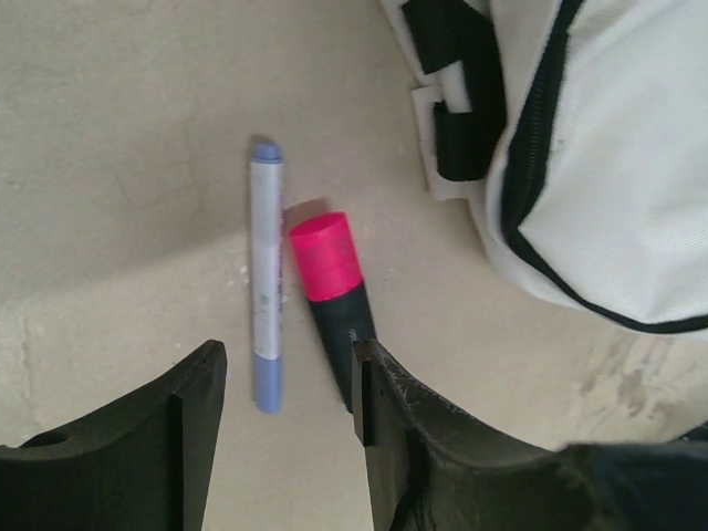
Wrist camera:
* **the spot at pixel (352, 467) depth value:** 10.5 inches.
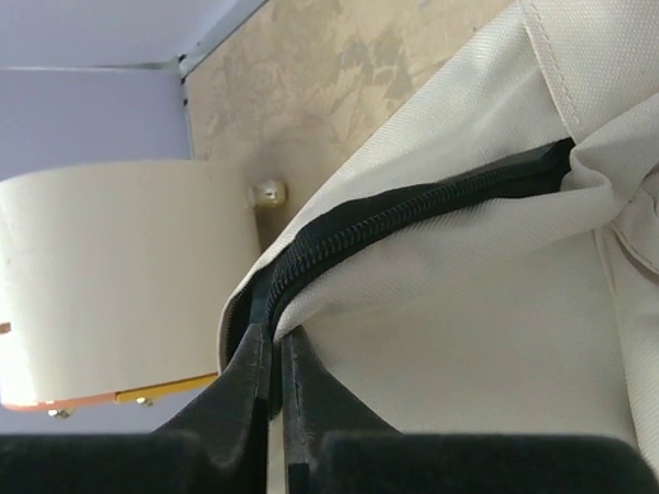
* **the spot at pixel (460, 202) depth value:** 5.4 inches.
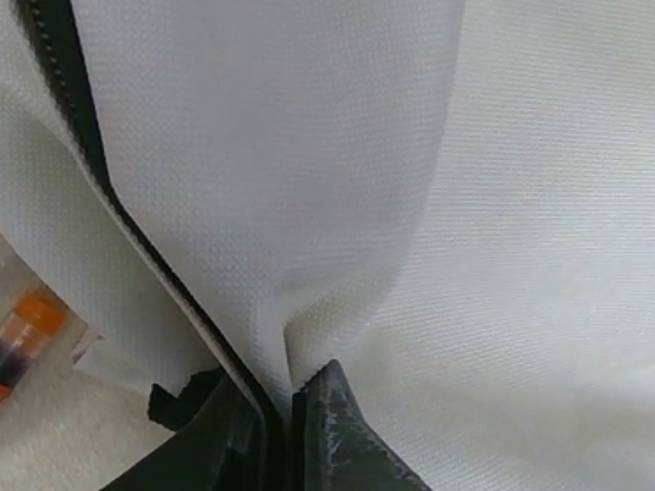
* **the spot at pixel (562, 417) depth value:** 9.1 inches.
